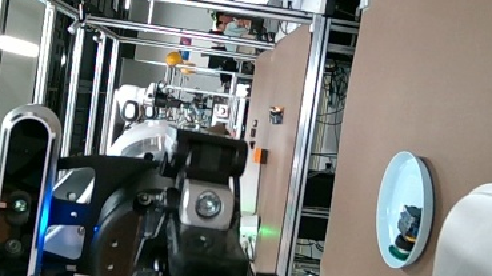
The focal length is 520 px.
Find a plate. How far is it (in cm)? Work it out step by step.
Position in the image: (407, 184)
Edge pixels: (404, 152), (404, 266)
Span in the image = 266 − 152 = 114 px
True span ≈ 17.6 cm
Distance from the camera = focal length × true span / span in the image = 520 × 17.6 / 114 = 80.3 cm
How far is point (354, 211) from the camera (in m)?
1.115
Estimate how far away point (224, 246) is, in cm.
15.6
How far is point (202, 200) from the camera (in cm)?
16.3
